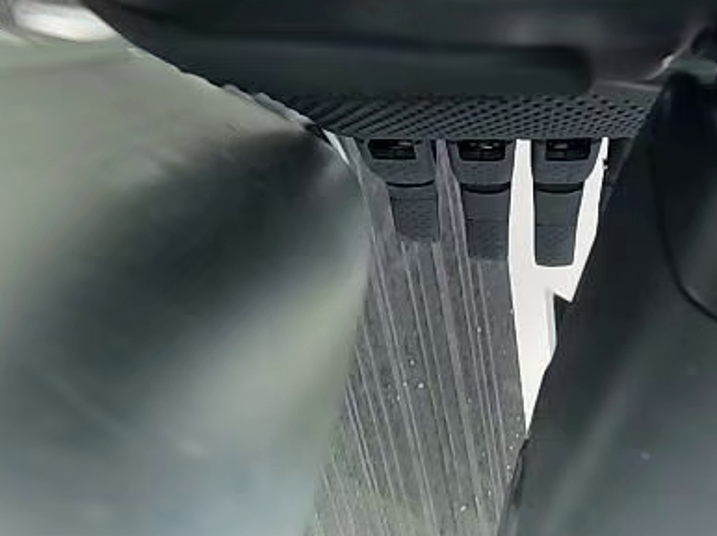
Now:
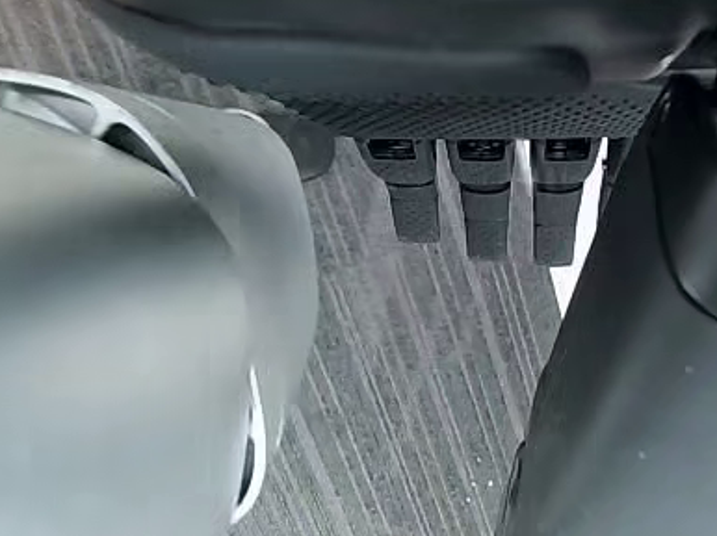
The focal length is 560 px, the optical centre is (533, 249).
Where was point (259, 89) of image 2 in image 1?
on the gripper
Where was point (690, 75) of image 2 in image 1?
on the gripper
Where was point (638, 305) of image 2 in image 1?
on the gripper
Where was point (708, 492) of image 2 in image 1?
on the gripper
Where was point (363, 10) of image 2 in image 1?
on the gripper
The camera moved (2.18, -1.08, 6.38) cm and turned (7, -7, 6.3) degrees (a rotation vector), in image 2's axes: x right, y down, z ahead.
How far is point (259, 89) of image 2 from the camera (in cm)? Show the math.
Match in image 1: it moves with the camera, so can't triangulate
Depth ≈ 7.1 cm
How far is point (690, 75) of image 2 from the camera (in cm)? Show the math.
Match in image 1: it moves with the camera, so can't triangulate
Depth ≈ 6.1 cm
